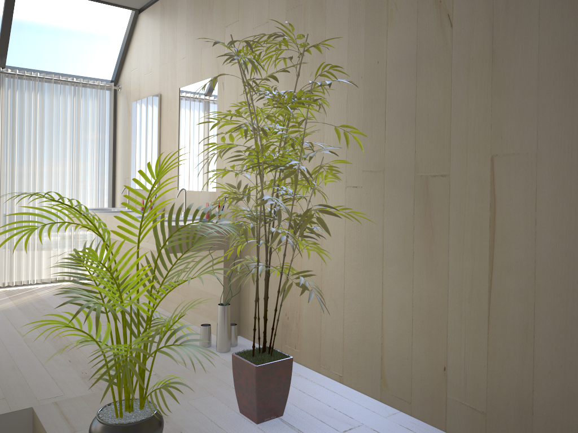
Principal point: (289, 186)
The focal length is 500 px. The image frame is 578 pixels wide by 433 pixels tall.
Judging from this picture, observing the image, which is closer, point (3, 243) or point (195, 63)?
point (3, 243)

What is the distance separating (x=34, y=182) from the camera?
4.89 m

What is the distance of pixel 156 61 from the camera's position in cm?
461

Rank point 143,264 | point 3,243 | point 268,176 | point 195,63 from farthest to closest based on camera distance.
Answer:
point 143,264, point 195,63, point 268,176, point 3,243

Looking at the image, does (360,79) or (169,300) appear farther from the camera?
(169,300)

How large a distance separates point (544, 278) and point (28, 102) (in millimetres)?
4763

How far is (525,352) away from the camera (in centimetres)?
185

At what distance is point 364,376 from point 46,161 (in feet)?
12.9

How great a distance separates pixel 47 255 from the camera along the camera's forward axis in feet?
16.3

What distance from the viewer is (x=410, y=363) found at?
7.45 feet

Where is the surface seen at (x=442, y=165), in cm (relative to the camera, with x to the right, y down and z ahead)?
(66, -9, 215)

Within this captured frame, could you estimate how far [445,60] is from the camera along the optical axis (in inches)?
84.3

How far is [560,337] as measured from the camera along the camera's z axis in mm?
1756

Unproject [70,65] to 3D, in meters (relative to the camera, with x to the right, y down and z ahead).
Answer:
(-6.27, -3.48, 14.36)

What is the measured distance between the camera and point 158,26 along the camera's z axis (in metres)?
4.59

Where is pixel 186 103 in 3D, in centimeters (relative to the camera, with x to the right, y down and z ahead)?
(-84, -69, 412)

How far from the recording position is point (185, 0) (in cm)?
415

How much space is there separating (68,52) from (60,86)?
10.5 metres

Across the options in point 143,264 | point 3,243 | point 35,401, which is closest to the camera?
point 3,243

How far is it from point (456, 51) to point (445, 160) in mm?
459

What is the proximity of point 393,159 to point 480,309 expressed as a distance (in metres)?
0.77

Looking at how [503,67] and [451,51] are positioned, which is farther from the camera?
[451,51]

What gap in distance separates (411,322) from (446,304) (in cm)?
22
